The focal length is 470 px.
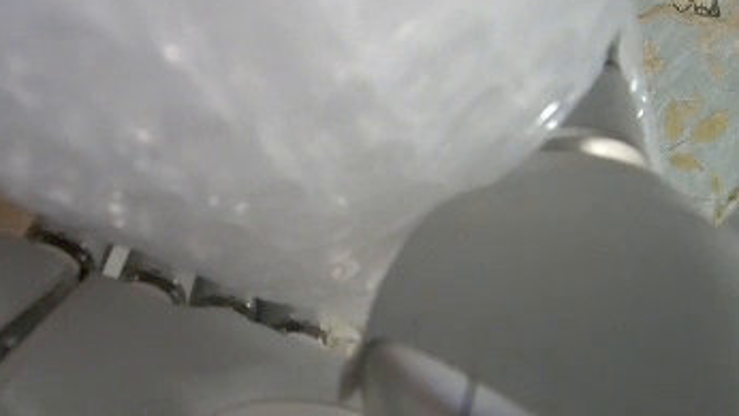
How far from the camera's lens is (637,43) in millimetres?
519

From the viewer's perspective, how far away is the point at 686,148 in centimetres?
54.9

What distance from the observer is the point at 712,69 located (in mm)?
551

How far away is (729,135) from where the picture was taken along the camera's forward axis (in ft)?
1.823

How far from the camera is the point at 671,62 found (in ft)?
1.785

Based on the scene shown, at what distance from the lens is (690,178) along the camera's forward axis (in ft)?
1.802
